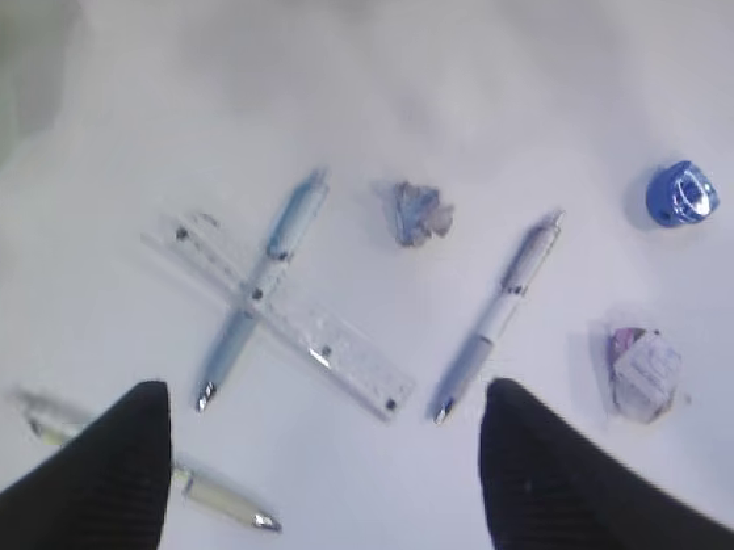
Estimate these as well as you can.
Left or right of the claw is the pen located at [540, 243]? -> Right.
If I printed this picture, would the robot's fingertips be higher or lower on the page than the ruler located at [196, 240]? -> Lower.
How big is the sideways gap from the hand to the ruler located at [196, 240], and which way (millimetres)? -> 66 millimetres left.
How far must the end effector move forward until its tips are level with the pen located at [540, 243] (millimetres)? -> 259 millimetres.
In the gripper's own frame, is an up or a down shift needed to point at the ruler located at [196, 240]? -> Down.
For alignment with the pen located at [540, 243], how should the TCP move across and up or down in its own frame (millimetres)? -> 129 millimetres right, 58 millimetres down.
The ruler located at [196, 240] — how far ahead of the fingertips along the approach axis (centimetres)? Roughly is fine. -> 21 centimetres.
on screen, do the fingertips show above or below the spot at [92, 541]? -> Above.
